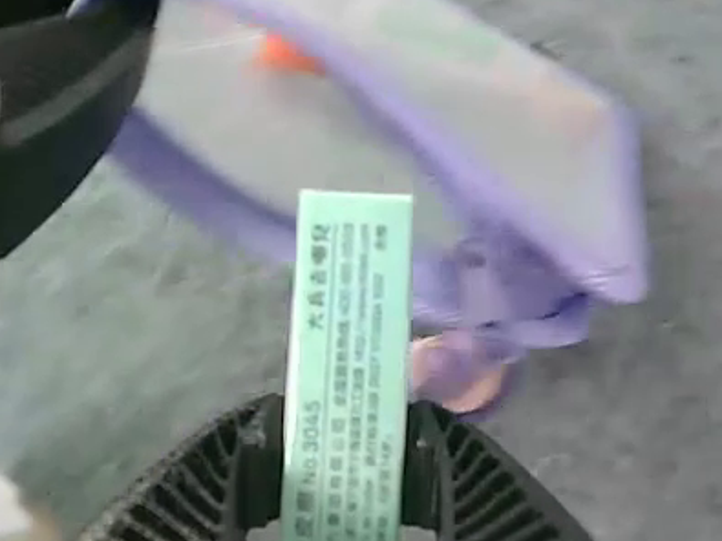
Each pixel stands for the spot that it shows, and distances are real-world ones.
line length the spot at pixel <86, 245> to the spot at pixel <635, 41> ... 9.4 in.
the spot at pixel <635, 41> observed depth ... 13.4 in.
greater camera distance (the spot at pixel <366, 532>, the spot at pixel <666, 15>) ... The spot at pixel <666, 15>.
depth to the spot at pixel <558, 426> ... 12.2 in.
